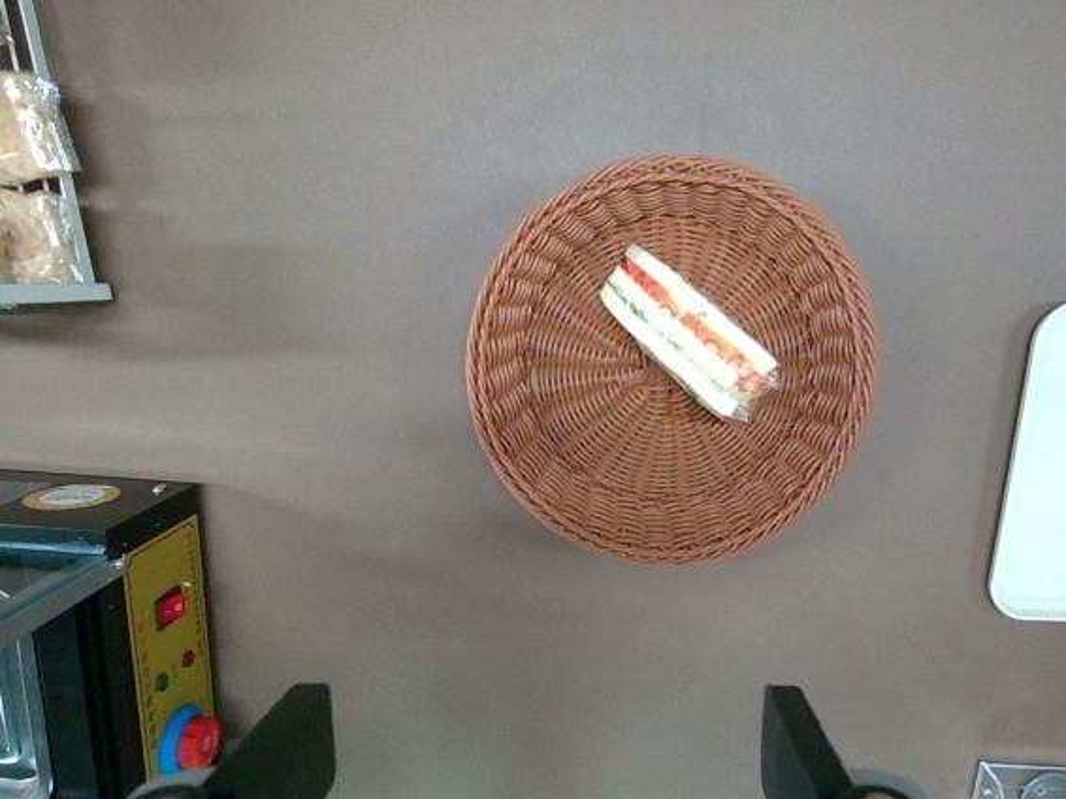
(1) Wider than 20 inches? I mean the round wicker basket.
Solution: no
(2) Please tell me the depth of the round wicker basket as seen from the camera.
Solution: 23 inches
